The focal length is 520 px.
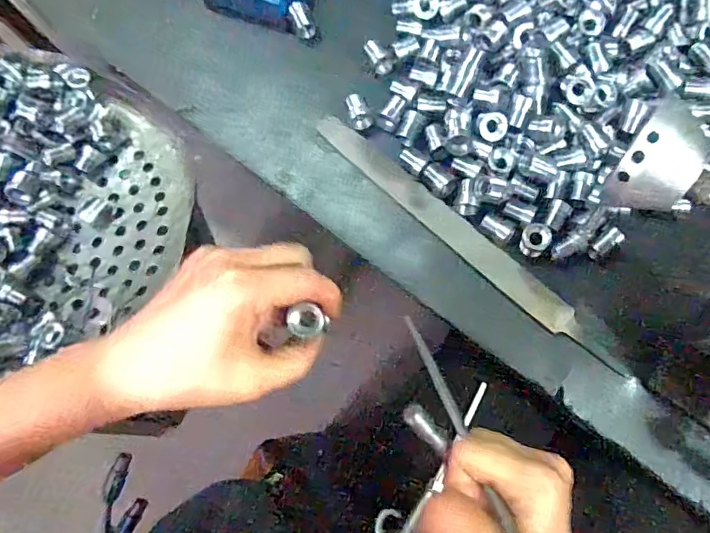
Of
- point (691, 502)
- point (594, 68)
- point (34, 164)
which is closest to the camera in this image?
point (691, 502)

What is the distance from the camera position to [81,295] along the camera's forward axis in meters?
0.480

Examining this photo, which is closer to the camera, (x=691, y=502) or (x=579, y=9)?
(x=691, y=502)

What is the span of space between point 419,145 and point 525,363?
188mm

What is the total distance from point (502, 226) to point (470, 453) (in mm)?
179

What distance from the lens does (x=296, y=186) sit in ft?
1.388

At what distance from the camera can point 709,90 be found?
365mm

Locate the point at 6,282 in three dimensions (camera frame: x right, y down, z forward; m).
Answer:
(-0.286, 0.014, 0.480)

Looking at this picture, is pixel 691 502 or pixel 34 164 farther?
pixel 34 164

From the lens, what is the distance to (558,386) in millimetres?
346

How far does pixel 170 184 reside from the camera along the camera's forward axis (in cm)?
49.9

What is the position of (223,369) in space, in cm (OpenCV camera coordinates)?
(-6.2, 5.1, 26.7)

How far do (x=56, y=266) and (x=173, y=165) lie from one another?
132 mm

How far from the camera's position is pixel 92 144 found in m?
0.517

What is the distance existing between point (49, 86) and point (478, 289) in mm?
435

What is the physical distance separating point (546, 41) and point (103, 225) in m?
0.412

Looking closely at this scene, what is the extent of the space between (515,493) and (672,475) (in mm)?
168

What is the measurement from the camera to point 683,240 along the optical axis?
33.8cm

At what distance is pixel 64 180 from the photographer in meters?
0.509

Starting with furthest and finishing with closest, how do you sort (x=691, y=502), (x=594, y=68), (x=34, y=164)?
(x=34, y=164), (x=594, y=68), (x=691, y=502)

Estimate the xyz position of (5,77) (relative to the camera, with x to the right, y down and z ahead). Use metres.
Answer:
(-0.310, -0.171, 0.523)

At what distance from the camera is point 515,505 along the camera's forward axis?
23.3 cm

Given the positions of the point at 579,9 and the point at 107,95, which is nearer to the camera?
the point at 579,9
